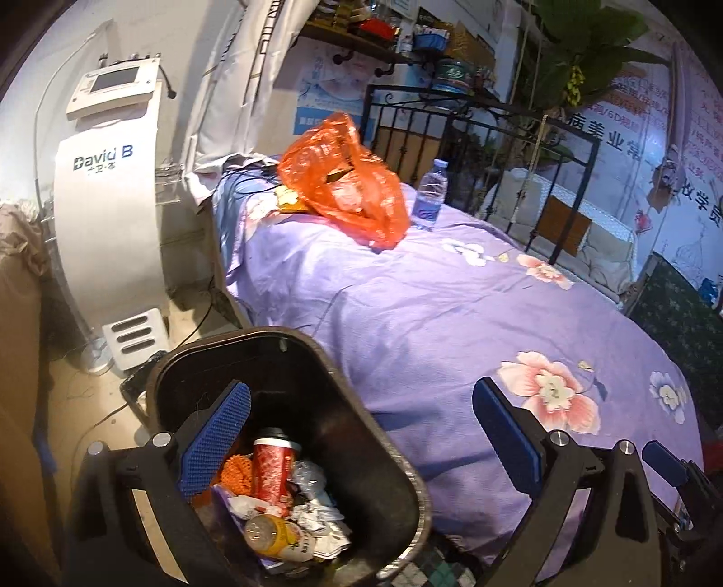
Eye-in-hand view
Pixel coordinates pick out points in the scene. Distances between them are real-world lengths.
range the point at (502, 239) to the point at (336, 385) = 69.5 cm
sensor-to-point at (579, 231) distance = 145.5 cm
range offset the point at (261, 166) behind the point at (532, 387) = 58.5 cm
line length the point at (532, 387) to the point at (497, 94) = 278.4 cm
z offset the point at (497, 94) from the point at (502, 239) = 107.0 cm
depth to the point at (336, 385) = 28.2 cm
